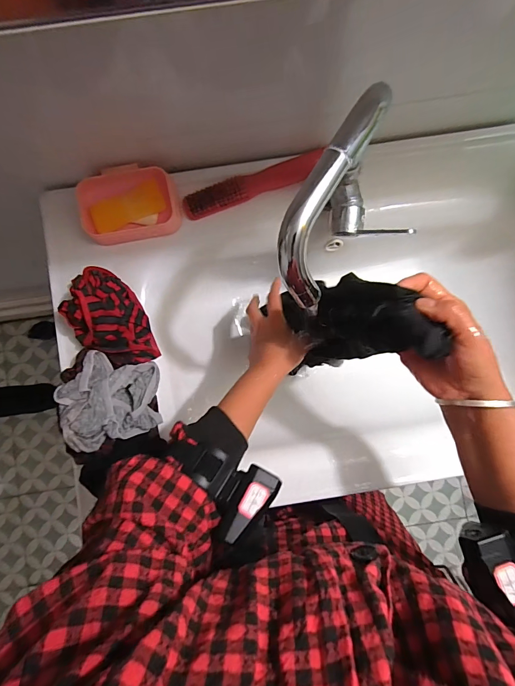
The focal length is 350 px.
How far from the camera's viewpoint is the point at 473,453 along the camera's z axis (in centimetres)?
31.5

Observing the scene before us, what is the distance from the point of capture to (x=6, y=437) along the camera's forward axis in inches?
48.15

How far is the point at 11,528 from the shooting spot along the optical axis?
1.173 metres

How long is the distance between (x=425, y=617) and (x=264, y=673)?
0.106 meters

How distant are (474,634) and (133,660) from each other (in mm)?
187

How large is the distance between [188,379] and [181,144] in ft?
1.182

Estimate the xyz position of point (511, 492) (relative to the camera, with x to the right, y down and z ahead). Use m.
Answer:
(0.208, 0.122, 0.290)

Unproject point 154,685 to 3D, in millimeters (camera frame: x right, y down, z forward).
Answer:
(-49, 161, 167)

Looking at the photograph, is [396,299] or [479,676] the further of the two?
[396,299]

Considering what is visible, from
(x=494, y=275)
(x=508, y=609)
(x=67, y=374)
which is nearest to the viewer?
(x=508, y=609)

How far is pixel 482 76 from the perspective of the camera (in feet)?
1.822

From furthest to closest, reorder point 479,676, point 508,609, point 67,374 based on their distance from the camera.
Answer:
1. point 67,374
2. point 508,609
3. point 479,676

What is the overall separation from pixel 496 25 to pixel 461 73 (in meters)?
0.066

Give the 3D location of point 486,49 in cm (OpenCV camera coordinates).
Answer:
(34.3, -44.0, 53.0)

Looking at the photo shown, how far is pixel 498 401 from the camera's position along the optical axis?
300mm

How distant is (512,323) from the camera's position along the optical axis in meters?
0.531

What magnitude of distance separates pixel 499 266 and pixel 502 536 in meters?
0.413

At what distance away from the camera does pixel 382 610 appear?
0.698 ft

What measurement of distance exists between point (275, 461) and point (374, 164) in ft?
1.492

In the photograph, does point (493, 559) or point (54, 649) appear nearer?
point (54, 649)

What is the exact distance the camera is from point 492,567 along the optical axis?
26.9 centimetres

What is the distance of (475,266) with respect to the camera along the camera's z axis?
1.834 ft

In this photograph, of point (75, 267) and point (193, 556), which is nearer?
point (193, 556)
